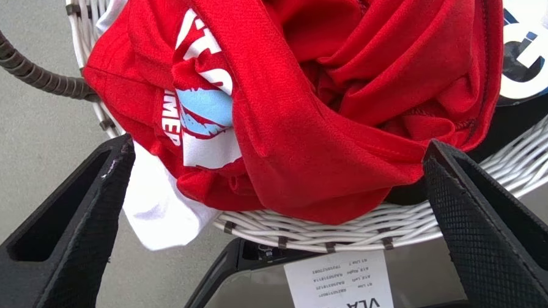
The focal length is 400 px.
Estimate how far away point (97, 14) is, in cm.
27.6
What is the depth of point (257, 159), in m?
0.18
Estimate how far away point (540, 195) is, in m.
0.65
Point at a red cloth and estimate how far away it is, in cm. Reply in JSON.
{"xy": [329, 81], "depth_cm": 19.8}
